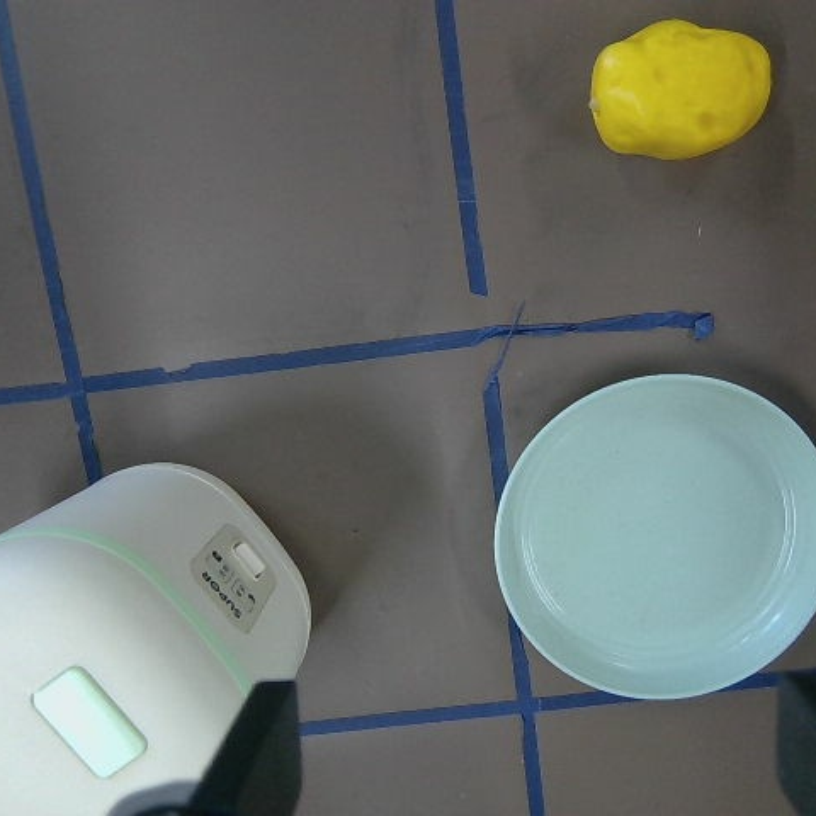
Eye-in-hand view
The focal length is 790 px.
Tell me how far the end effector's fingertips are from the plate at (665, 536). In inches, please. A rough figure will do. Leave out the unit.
13
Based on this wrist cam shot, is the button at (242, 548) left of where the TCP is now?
Yes
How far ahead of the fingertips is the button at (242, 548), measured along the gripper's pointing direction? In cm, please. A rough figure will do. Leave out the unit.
24
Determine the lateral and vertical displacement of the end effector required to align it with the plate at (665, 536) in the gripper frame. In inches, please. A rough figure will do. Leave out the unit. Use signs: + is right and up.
4, -2
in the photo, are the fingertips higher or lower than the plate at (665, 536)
Lower
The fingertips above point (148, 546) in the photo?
No
